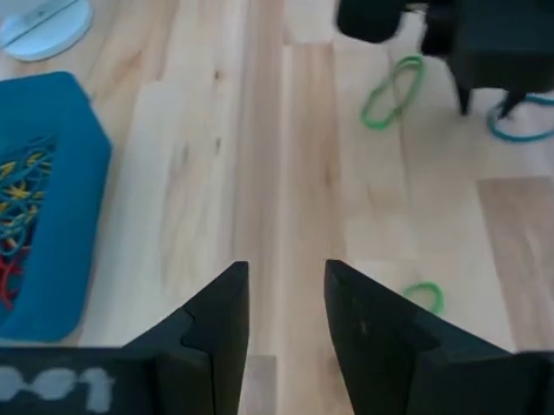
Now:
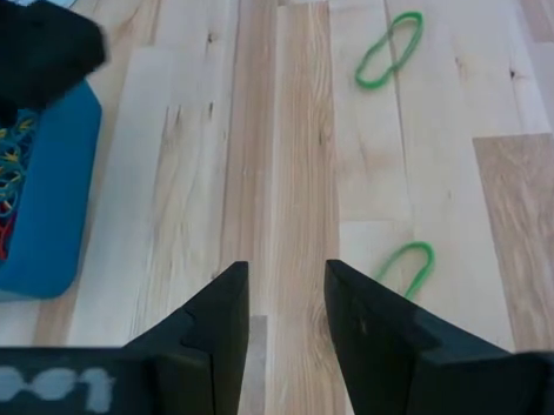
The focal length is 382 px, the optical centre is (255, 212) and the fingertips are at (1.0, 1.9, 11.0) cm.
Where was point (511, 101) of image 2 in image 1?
[513, 147]
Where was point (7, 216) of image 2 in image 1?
[12, 255]
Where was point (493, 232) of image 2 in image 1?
[499, 272]
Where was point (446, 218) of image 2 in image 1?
[452, 258]
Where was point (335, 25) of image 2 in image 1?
[340, 65]
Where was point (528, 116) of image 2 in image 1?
[530, 161]
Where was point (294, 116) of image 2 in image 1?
[301, 154]
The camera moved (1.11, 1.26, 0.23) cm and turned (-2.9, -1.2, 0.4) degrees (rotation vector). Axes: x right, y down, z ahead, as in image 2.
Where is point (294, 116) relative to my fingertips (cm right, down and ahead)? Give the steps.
Same point in image 1: (301, 154)
Lens distortion: small
With the camera's turn undone = (301, 154) rotated by (2.9, 1.2, -0.4) degrees = (309, 134)
Parallax in y = 134 - 116 = 18 px
Pixels from centre = 134 - 212 = -78 px
Depth = (focal length · move down - pixels from centre · move ahead) / parallax = (382 · 1.26 - (-78) · 0.23) / 18 = (481.32 - (-17.94)) / 18 = 499.26 / 18 = 27.7 cm
Right of the camera = (x - centre x) · depth / focal length = (294 - 255) · 27.7 / 382 = 2.8 cm
Down from the camera = (y - centre y) · depth / focal length = (116 - 212) · 27.7 / 382 = -7.0 cm
Offset = (right, down, depth) - fingertips = (2.8, -7.0, 27.7) - (1.0, 1.9, 11.0) = (1.8, -8.9, 16.7) cm
Between the fingers? no
